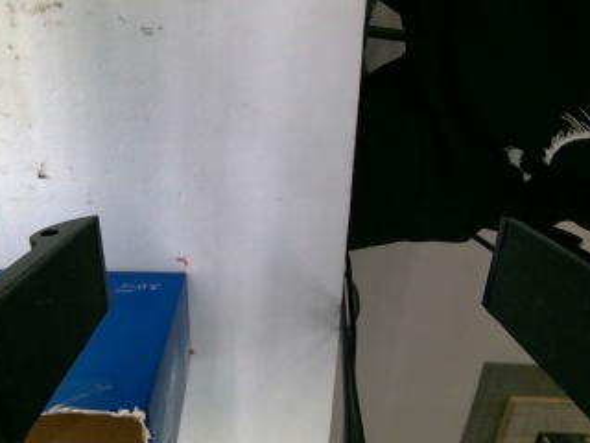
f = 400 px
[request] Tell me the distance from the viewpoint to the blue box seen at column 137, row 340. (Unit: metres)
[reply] 0.247 m
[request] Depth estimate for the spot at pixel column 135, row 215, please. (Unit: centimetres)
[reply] 32.2 cm
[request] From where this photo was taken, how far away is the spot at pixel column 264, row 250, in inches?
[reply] 13.6 in
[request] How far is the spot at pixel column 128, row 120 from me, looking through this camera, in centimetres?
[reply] 30.0 cm
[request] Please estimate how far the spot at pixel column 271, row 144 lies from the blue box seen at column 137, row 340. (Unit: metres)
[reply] 0.176 m
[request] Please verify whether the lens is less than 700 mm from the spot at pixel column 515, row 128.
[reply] Yes
